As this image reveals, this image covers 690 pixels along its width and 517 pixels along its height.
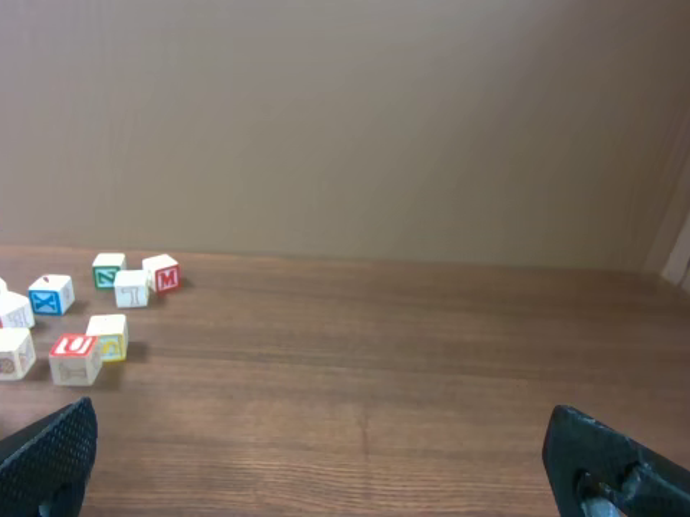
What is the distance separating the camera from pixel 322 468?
1.057ft

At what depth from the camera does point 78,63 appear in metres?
0.518

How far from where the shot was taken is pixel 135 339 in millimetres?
434

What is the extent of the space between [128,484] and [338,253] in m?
0.411

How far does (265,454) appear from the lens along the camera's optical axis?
32.8 centimetres

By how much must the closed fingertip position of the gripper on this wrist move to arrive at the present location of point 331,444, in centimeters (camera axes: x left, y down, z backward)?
(0.5, 10.3, -24.9)

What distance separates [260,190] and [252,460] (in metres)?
0.366

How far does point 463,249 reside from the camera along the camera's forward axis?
66.9 centimetres

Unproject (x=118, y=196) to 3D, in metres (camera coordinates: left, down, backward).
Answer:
(0.293, -0.081, -0.586)

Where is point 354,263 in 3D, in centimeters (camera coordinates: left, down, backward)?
(-1.2, 0.7, -64.3)

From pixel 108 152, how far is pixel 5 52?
0.150 meters

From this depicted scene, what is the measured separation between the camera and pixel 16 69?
1.684 ft

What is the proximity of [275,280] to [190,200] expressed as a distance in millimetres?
157

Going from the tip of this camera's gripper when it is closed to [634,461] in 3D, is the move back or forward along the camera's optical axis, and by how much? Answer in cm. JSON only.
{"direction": "back", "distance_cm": 2.3}

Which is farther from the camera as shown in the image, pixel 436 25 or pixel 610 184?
pixel 610 184

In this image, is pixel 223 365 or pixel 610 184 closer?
pixel 223 365

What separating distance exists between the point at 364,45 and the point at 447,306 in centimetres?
32.2

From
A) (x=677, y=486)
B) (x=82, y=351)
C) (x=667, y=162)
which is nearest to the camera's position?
(x=677, y=486)

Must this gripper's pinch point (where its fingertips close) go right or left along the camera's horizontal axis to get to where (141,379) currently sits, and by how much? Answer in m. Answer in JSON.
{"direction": "left", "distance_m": 0.167}

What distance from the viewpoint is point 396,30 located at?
21.32 inches

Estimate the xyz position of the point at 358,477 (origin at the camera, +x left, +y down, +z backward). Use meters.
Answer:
(-0.009, 0.150, -0.319)

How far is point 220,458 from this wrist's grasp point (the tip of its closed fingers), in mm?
261

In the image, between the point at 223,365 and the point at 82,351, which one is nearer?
the point at 82,351

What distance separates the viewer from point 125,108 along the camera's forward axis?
0.544 meters

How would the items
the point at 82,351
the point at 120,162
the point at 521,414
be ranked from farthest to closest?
the point at 120,162 > the point at 521,414 > the point at 82,351

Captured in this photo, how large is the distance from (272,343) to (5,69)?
0.445 m

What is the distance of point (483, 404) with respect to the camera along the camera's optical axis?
1.326 ft
